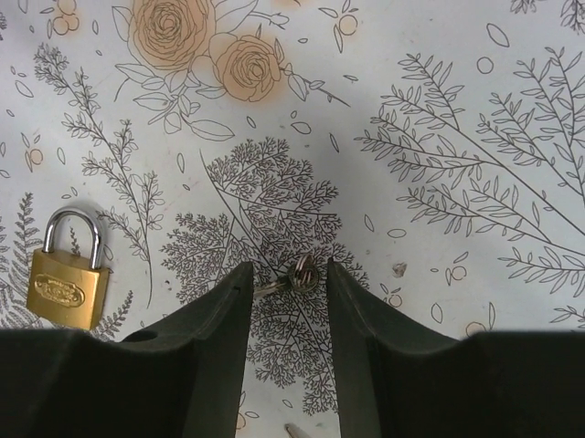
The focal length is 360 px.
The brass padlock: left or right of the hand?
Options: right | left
left
